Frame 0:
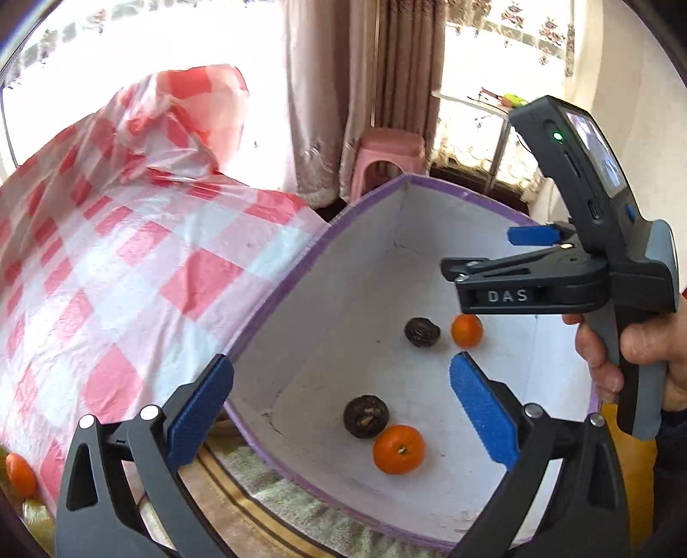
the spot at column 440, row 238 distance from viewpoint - 332 mm
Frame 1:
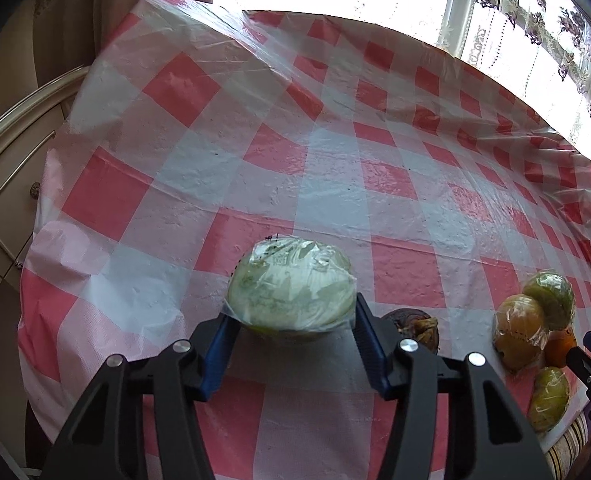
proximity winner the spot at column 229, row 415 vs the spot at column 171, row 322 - the spot at column 229, row 415
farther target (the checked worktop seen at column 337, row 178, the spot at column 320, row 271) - the checked worktop seen at column 337, row 178
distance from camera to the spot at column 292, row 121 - 250 mm
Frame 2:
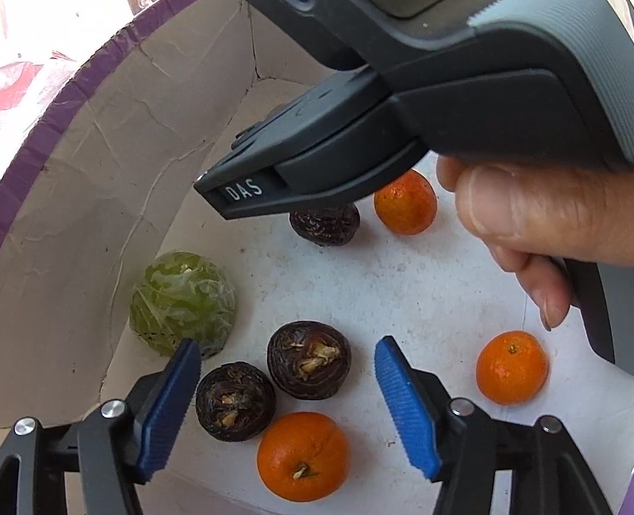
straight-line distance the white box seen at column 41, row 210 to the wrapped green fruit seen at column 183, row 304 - 79 mm
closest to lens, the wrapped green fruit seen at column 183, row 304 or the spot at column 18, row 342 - the spot at column 18, row 342
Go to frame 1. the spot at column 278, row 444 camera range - 85 mm
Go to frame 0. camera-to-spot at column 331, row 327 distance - 288 mm
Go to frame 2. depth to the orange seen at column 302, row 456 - 118 mm
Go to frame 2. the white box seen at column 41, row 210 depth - 94 mm
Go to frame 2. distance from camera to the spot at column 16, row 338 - 87 mm
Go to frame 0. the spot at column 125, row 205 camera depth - 269 mm
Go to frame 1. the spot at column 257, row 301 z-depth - 94 mm
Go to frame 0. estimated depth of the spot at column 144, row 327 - 155 mm
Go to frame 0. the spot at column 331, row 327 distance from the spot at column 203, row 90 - 347 mm
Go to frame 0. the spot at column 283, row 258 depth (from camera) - 200 mm
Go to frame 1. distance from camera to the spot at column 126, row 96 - 128 mm
